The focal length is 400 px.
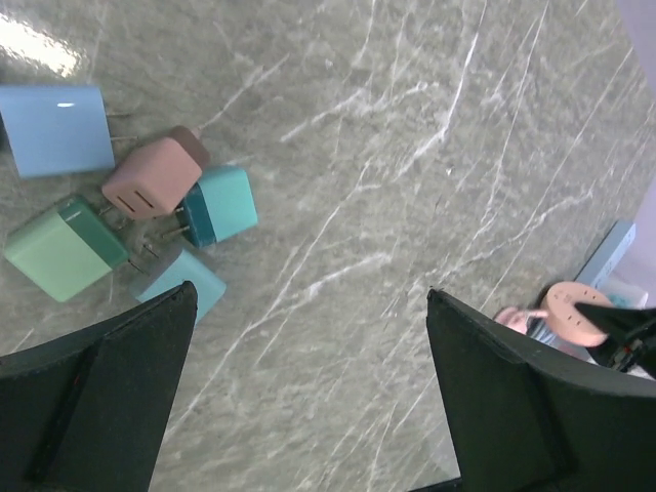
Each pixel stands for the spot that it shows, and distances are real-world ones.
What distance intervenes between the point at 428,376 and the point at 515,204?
243 millimetres

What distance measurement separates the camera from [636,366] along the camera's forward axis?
0.542m

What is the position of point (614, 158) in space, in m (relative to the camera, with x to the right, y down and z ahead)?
(0.462, -0.145, 0.637)

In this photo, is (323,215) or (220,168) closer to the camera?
(220,168)

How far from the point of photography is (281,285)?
1.077ft

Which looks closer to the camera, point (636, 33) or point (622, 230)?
point (636, 33)

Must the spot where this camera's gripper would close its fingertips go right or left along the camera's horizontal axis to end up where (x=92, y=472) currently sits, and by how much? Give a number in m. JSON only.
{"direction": "left", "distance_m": 0.045}

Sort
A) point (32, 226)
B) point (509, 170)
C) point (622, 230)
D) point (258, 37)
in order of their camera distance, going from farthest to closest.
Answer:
point (622, 230) → point (509, 170) → point (258, 37) → point (32, 226)

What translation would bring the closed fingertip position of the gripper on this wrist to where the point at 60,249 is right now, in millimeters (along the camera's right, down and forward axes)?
(-132, -17, 57)

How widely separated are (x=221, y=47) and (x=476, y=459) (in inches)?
9.88

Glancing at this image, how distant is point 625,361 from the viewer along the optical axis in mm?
539

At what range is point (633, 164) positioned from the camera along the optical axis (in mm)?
694

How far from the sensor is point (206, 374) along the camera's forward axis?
12.30 inches

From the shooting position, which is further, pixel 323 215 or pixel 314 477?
pixel 314 477

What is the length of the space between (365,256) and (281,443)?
0.649 ft

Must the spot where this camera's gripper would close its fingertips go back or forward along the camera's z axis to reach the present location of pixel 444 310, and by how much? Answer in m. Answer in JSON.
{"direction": "back", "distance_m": 0.022}

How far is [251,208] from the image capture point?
0.264 m

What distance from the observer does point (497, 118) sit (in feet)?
1.402

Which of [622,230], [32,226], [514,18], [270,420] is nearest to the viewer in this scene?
[32,226]

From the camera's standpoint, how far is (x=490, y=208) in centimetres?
47.3

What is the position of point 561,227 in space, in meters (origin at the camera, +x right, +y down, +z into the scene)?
(0.353, -0.033, 0.598)

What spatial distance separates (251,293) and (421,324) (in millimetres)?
230

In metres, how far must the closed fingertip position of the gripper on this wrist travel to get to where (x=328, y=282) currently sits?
0.209

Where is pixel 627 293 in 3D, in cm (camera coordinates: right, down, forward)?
(55.1, 8.2, 72.6)

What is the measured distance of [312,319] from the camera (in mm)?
359

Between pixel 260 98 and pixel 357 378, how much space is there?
0.963 ft

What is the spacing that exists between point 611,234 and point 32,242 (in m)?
0.827
